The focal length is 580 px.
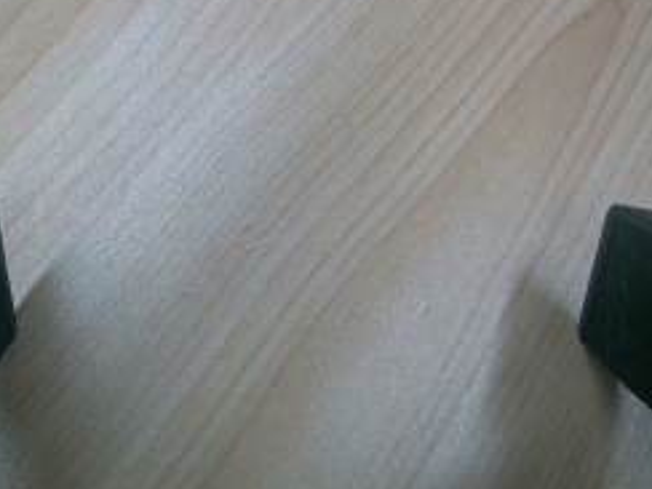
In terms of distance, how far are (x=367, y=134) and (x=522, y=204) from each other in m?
0.030

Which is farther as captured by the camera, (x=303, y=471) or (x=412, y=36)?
(x=412, y=36)

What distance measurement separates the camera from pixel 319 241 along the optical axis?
0.101m

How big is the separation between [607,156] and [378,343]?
0.057 metres

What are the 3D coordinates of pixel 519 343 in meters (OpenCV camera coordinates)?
(0.031, 0.016, 0.099)

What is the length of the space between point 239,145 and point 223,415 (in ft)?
0.157

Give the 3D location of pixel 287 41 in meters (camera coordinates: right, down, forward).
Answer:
(-0.008, -0.041, 0.116)

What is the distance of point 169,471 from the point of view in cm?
8.5

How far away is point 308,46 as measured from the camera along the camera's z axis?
0.116 metres

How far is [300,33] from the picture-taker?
117 mm

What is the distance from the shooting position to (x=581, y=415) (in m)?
0.096

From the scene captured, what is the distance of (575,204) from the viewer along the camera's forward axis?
0.109 m

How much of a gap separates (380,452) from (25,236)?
0.225ft

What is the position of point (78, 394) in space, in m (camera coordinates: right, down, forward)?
(-0.039, 0.023, 0.087)

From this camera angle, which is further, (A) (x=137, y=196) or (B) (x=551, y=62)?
(B) (x=551, y=62)

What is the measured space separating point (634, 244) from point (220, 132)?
0.068 metres

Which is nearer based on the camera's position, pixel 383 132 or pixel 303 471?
pixel 303 471

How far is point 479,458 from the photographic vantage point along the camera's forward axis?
0.091 m

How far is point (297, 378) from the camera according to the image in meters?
0.092

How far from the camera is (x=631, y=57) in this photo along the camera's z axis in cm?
12.3

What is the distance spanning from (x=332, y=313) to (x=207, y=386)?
0.077ft
